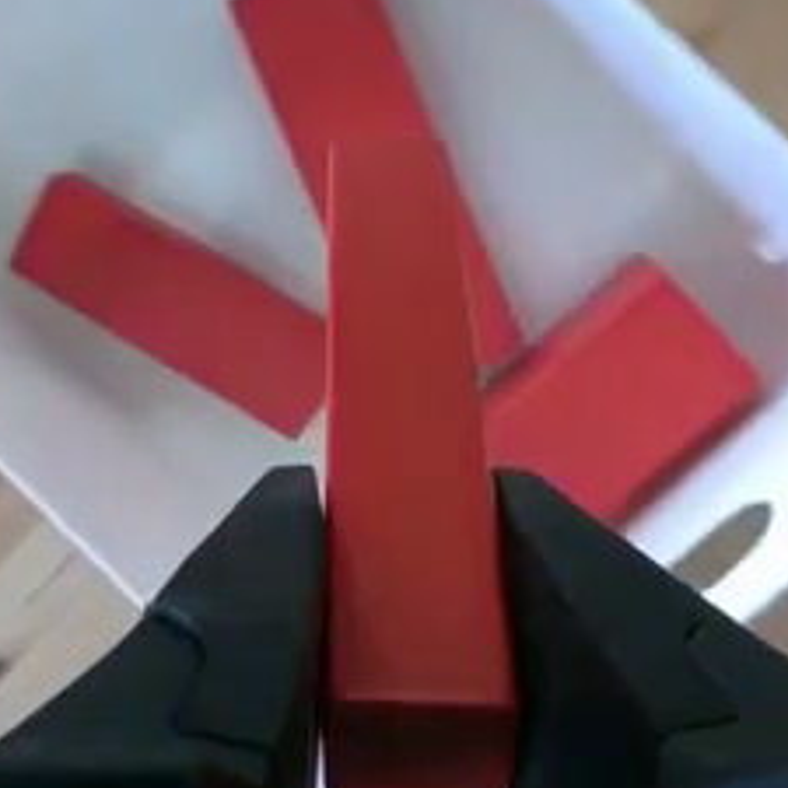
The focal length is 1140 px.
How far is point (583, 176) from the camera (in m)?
0.24
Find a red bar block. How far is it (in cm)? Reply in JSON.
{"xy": [99, 253], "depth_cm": 24.9}
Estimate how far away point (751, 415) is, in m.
0.22
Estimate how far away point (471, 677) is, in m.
0.08
